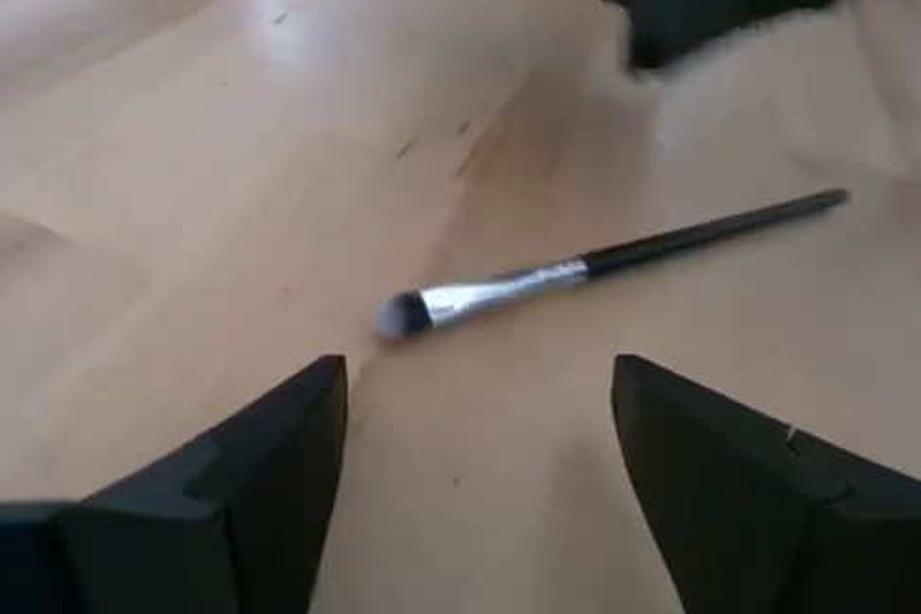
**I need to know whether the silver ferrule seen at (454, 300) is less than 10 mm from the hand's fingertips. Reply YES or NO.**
NO

